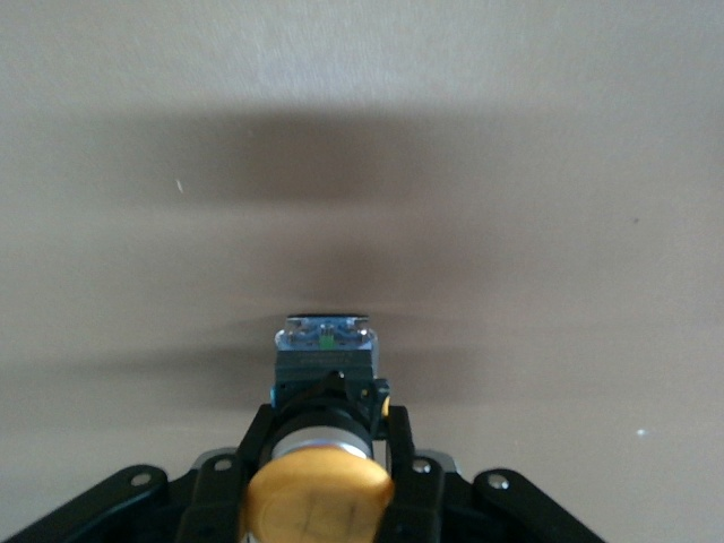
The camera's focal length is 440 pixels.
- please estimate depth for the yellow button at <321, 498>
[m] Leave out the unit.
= 0.104
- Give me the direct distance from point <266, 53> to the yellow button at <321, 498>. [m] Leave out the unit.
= 0.133
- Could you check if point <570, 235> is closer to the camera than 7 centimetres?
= no
